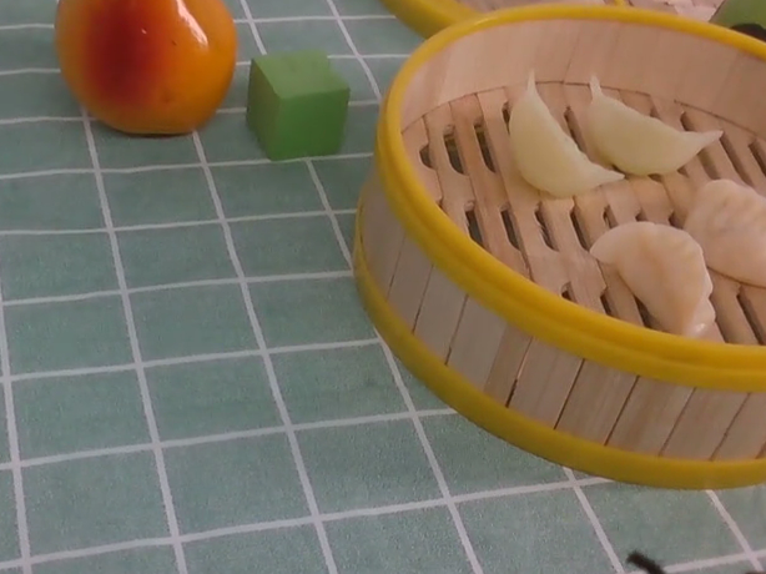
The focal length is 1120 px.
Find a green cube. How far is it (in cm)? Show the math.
Location: (295, 84)
Endpoints: (293, 53), (303, 156)
Size in pixels = √((303 - 293)² + (156 - 53)²) = 103 px
True size ≈ 4.6 cm
Depth = focal length · true size / size in pixels = 1120 · 4.6 / 103 = 50.0 cm
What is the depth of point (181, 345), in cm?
42.5
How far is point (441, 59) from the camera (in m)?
0.479
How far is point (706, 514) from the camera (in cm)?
39.0
